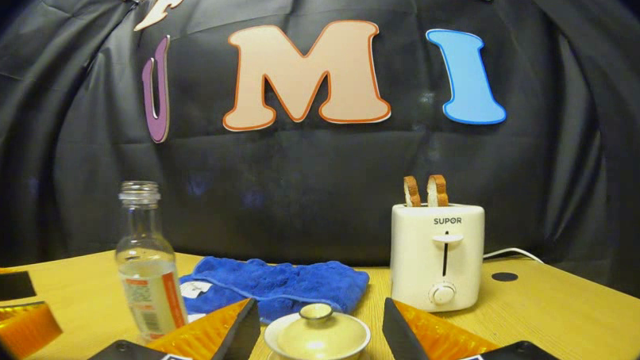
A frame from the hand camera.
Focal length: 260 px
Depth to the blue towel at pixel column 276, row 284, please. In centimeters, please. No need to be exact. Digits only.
37
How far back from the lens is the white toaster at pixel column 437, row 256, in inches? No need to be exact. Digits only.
11
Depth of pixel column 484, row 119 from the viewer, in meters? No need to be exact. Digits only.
0.47
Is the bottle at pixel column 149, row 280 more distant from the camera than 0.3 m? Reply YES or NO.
NO
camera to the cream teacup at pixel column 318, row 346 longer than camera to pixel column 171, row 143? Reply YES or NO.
NO
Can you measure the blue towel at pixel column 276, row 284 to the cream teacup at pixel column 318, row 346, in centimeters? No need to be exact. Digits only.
23
